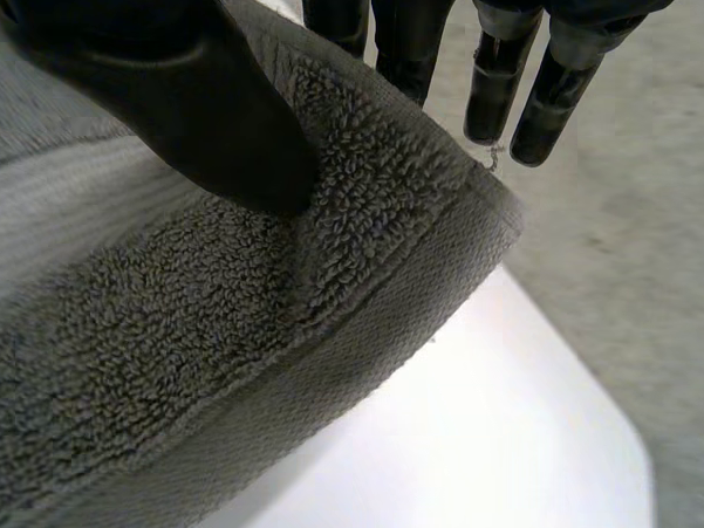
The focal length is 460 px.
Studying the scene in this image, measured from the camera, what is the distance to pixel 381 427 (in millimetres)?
281

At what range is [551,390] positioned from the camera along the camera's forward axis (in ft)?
1.559

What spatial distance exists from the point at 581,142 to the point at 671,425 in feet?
1.176

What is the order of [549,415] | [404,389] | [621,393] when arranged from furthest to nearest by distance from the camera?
[621,393] > [549,415] > [404,389]

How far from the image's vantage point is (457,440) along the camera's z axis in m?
0.321

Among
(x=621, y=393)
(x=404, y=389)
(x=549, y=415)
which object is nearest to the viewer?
(x=404, y=389)

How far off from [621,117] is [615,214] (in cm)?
11.0

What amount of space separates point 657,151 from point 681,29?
12.3 centimetres

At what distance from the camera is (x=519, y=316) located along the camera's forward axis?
21.42 inches

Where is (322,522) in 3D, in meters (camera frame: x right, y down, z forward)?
(-0.014, 0.126, 0.223)

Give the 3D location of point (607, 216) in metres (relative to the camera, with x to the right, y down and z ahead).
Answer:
(0.303, -0.057, 0.546)

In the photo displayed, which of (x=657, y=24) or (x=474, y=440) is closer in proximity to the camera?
(x=474, y=440)

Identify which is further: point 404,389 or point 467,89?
point 467,89

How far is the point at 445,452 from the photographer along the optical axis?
11.98 inches

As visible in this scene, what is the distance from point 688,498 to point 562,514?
1.110 feet

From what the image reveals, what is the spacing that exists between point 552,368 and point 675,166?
0.259 metres

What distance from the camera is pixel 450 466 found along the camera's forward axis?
29.9 cm

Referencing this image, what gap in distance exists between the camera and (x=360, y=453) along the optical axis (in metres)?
0.259

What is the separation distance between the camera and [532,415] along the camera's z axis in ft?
1.362

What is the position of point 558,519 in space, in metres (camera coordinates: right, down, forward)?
(0.155, 0.192, 0.344)

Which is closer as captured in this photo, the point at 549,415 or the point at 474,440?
the point at 474,440

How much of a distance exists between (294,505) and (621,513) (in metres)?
0.351

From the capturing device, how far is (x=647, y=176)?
51.8cm
